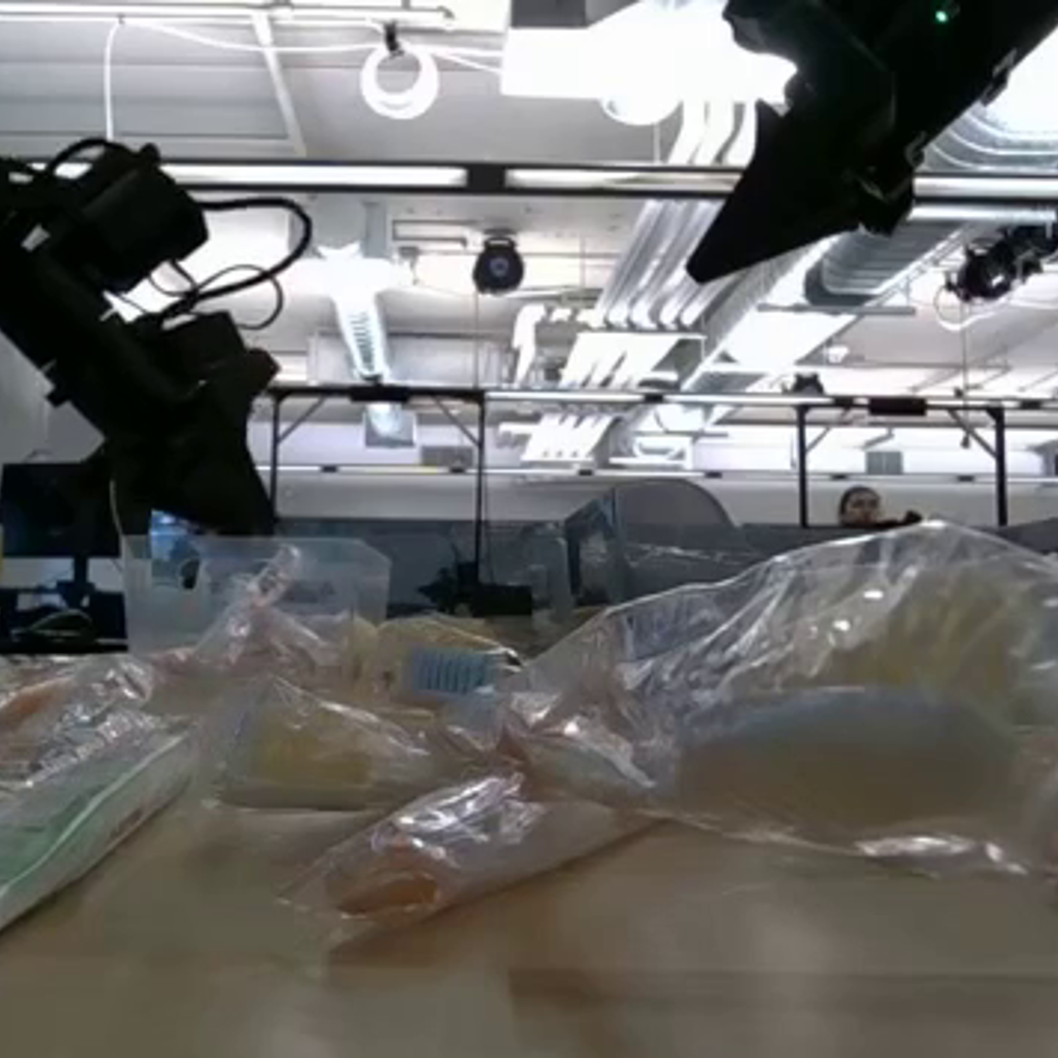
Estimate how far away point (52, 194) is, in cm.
51.8
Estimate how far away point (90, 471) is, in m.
0.60
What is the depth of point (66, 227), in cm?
54.4
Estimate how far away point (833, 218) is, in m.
0.44
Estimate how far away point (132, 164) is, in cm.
57.1
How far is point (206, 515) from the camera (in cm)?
60.9
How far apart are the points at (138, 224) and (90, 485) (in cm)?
16.3
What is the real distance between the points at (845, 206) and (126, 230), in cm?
37.7
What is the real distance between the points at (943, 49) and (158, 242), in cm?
40.7
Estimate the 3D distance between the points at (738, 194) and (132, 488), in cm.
38.9
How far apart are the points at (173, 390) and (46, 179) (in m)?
0.13
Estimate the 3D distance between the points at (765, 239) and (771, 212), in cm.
1.2
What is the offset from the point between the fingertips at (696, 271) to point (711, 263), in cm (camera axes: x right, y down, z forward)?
0.4, -0.1, -1.0
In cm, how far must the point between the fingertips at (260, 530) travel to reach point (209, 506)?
3.5
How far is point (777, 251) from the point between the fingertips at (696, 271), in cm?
3.7
